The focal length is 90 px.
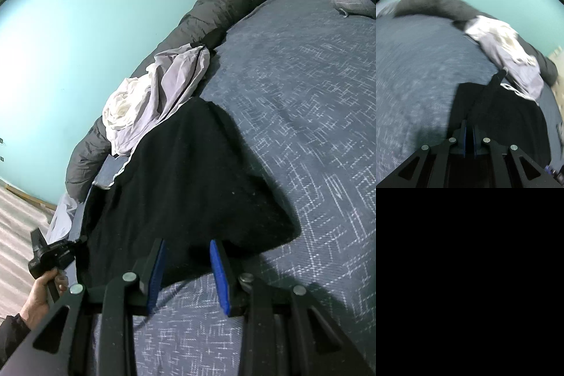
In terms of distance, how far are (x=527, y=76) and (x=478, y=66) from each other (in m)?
0.259

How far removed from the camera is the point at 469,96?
7.46 inches

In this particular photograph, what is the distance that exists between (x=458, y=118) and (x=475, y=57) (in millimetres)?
232

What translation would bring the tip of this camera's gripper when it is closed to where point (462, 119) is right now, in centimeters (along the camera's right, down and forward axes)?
(-1.0, 0.5, 2.9)

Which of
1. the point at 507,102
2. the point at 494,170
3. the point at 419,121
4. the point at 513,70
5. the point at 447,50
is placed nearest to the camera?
the point at 494,170

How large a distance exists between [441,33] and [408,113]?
0.343m

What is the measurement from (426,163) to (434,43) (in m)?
0.308

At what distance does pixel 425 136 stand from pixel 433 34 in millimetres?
356

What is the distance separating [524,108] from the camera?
24.0 cm

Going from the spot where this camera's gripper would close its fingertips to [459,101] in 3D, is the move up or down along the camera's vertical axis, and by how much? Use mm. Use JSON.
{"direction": "up", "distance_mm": 26}

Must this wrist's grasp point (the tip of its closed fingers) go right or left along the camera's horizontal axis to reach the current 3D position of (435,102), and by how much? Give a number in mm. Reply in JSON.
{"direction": "left", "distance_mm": 62}

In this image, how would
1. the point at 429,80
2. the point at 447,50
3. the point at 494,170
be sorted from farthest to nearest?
the point at 447,50
the point at 429,80
the point at 494,170

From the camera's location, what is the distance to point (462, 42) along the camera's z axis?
0.329m

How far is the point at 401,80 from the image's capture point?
0.454 feet

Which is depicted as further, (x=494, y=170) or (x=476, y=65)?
(x=476, y=65)

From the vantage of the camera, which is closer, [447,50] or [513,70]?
[447,50]

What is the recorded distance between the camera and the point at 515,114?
211mm

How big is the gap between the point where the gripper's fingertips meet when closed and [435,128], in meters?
0.058

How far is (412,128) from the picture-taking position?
0.373 feet

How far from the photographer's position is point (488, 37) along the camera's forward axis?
35.0 centimetres

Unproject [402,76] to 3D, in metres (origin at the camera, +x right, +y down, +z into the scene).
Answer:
(-0.139, -0.039, 0.144)

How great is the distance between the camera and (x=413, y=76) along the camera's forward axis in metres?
0.157

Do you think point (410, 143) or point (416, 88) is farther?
point (416, 88)

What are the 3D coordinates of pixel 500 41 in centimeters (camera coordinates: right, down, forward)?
(14.7, -25.5, 36.1)

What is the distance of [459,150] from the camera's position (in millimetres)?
65

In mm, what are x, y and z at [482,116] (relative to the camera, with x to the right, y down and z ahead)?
(24, 44, 171)

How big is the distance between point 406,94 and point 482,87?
6.67 inches
